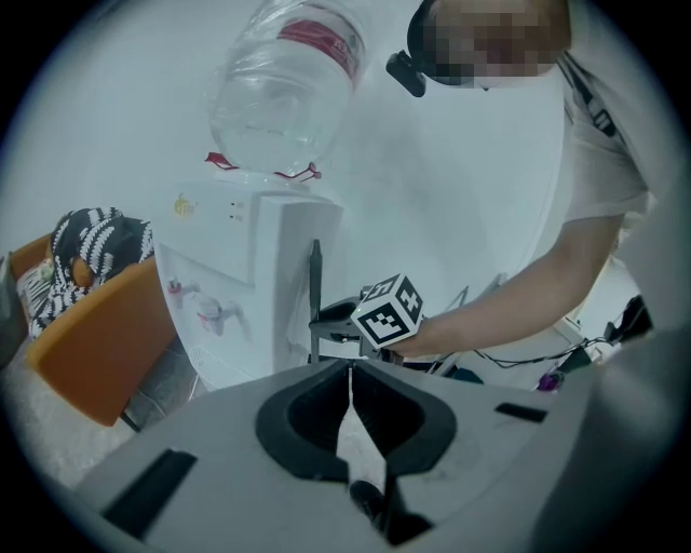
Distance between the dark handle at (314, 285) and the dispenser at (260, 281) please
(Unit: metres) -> 0.111 m.
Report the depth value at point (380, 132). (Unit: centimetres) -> 41.5 cm.
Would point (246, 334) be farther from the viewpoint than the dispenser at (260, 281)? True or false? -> True.
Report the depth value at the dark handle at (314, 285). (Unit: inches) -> 10.7 in.
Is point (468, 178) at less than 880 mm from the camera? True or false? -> True.
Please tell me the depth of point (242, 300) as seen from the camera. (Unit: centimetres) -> 21.5 cm.
